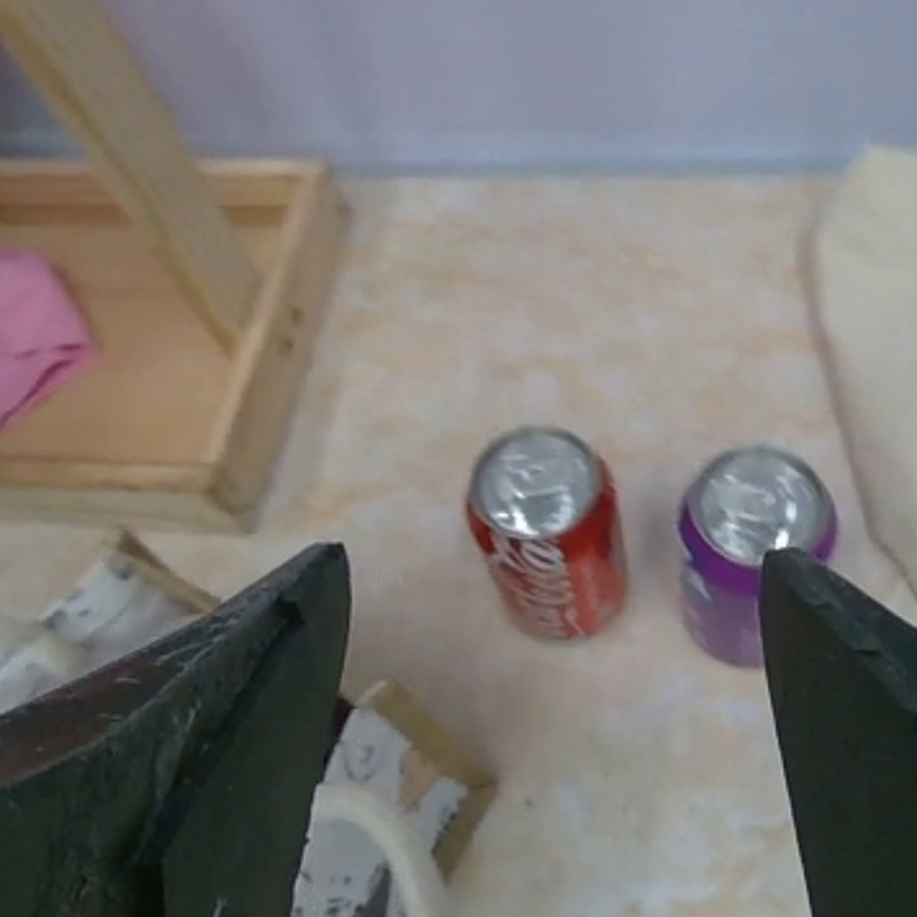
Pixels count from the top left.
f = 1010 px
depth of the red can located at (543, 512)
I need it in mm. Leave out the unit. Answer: 408
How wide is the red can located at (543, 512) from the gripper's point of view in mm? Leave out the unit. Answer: 57
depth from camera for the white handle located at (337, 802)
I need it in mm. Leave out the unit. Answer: 271
